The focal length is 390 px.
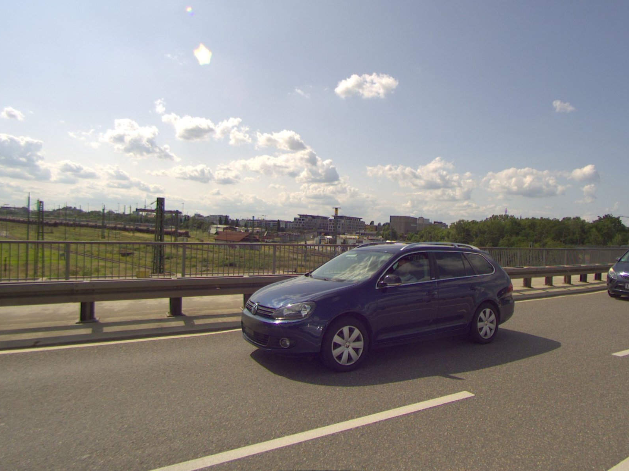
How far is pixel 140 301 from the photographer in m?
7.39

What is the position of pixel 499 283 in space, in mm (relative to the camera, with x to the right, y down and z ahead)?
(2931, 725, 6038)

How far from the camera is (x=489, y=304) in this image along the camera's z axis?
5.83 m

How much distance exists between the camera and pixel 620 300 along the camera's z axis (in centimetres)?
997

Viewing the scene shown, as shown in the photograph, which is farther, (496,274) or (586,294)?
(586,294)

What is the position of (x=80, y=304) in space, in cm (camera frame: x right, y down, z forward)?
(-367, 104, 616)

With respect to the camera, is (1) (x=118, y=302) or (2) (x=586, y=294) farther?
(2) (x=586, y=294)

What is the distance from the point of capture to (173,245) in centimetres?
943

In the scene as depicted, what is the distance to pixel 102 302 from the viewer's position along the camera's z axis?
7196 millimetres

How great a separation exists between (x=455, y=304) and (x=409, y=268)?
5.05ft

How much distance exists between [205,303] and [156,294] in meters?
1.17

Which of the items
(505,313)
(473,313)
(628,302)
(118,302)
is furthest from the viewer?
(628,302)

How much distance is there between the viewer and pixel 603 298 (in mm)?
10349

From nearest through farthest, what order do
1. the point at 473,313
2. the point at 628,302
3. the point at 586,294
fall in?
the point at 473,313, the point at 628,302, the point at 586,294

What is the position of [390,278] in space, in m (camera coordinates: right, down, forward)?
(0.96, 0.53, 4.86)

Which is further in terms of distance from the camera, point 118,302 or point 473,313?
point 118,302

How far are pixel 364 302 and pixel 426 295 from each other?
1050 millimetres

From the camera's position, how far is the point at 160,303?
7266mm

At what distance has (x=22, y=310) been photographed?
6493 millimetres

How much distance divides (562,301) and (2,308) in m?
11.8

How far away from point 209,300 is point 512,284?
5546 millimetres

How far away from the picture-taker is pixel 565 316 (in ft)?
25.1

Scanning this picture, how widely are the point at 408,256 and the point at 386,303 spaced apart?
0.88 meters
